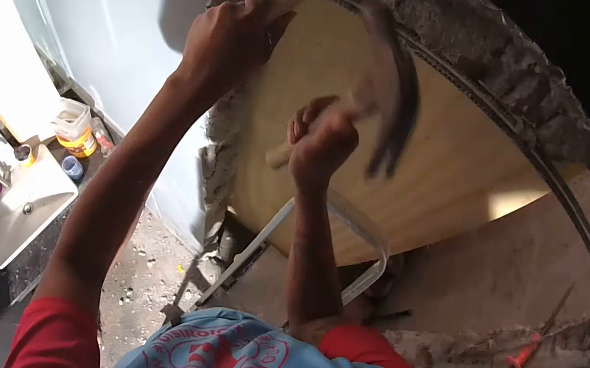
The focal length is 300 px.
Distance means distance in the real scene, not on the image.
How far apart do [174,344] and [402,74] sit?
372mm

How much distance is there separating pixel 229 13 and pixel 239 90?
339mm

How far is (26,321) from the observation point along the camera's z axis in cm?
16.3

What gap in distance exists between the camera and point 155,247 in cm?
184.2

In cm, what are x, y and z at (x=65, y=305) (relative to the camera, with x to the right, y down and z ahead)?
(-19.6, 11.5, 19.2)

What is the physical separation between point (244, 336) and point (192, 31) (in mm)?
414

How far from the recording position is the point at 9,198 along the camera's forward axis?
2.949 ft

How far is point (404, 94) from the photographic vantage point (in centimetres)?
19.6

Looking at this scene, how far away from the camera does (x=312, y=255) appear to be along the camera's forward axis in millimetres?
394

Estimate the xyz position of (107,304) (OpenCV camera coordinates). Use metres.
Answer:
(-1.156, 0.809, 1.533)

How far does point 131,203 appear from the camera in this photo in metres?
0.266

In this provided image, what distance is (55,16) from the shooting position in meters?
0.656

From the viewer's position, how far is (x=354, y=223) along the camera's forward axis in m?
0.590

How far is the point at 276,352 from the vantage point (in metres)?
0.311

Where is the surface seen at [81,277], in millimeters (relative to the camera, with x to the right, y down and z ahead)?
(-209, 99, 234)
